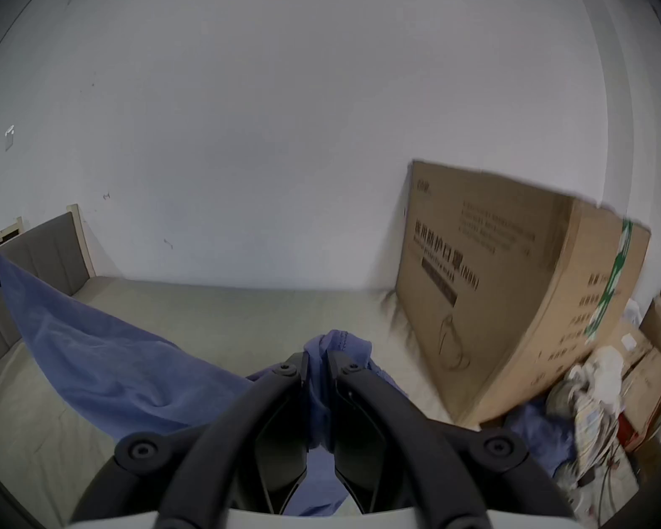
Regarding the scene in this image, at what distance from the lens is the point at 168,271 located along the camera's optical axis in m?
0.873

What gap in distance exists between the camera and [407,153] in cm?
71.9

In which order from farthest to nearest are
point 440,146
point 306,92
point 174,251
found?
point 174,251 → point 440,146 → point 306,92

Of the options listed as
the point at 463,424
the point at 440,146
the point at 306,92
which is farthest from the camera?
the point at 440,146

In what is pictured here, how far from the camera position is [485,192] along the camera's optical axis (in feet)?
1.212

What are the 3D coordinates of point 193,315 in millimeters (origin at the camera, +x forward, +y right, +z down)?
(696, -451, 174)

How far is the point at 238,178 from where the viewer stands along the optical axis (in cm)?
73.4

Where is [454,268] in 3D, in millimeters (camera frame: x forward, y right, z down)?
(493, 280, 13)

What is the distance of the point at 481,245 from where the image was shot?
39.5cm

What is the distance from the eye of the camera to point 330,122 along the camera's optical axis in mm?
670

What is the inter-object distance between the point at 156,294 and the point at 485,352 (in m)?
1.052

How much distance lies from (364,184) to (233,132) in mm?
474

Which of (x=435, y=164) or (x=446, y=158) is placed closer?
(x=435, y=164)

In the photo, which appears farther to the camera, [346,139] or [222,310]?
[222,310]

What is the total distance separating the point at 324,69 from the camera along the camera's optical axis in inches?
23.12

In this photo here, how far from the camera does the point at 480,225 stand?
1.302 ft

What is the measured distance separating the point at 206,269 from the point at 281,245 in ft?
1.102

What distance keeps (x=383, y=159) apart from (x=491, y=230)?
0.479 meters

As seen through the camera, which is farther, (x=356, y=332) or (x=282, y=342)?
(x=356, y=332)

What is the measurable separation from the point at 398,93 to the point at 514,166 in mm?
561

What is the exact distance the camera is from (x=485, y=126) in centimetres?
66.4

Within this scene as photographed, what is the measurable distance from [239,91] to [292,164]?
1.032 feet

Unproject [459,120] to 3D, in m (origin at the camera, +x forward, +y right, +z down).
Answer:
(0.661, 0.462, -0.496)
